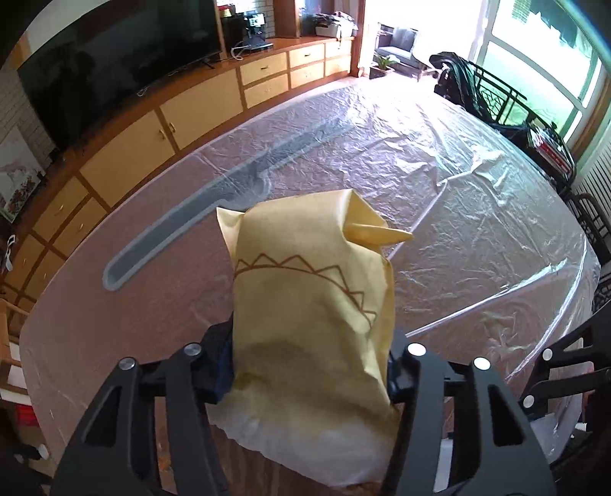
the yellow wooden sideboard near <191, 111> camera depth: 44.7 inches
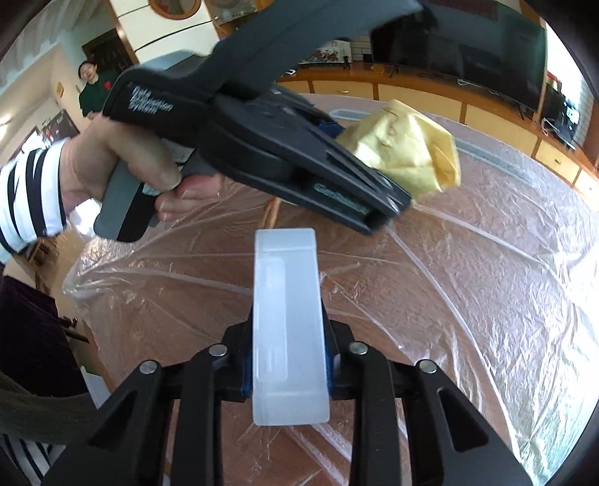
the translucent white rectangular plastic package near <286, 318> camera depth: 3.3 inches
